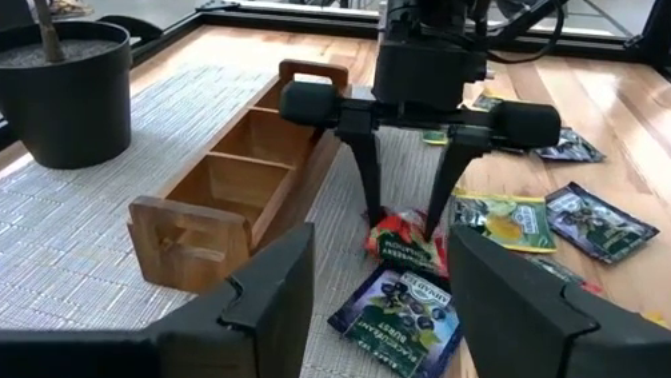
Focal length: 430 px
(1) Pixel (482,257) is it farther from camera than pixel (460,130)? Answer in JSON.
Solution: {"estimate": false}
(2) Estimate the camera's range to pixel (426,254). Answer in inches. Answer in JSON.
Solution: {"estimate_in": 11.4}
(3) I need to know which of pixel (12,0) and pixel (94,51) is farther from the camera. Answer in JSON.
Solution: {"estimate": "pixel (12,0)"}
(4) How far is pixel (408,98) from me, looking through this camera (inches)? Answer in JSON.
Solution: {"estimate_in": 10.3}
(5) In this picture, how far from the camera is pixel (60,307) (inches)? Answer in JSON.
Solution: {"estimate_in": 10.5}
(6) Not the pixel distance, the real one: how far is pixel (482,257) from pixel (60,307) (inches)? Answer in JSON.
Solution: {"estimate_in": 10.8}
